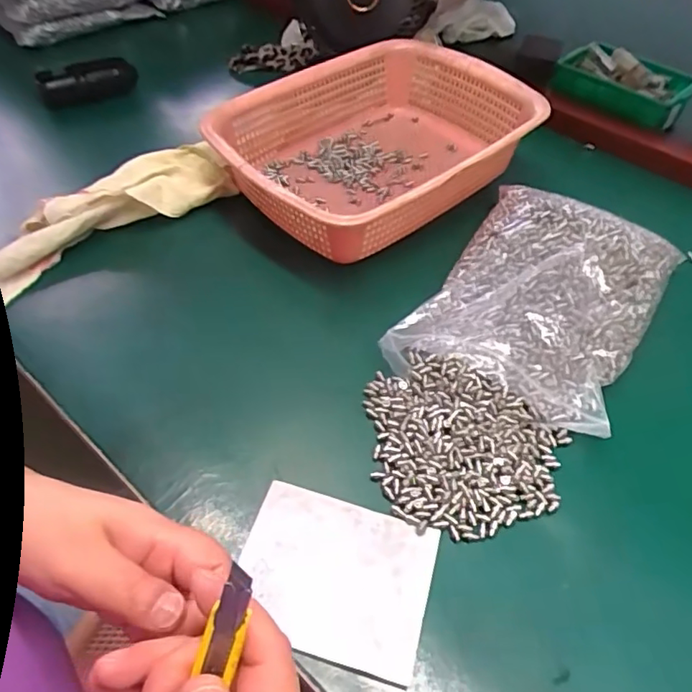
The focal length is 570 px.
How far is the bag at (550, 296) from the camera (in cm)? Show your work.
Endpoints: (380, 339), (610, 434)
True size: about 19.6 cm
Size in pixels = sqrt((610 - 380)^2 + (434 - 339)^2) = 249 px
Depth = focal length * true size / size in pixels = 570 * 19.6 / 249 = 44.9 cm
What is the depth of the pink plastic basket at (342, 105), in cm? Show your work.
Endpoints: (251, 204), (511, 75)
True size: about 28.5 cm
Size in pixels = sqrt((511 - 251)^2 + (204 - 75)^2) = 290 px
Depth = focal length * true size / size in pixels = 570 * 28.5 / 290 = 56.0 cm
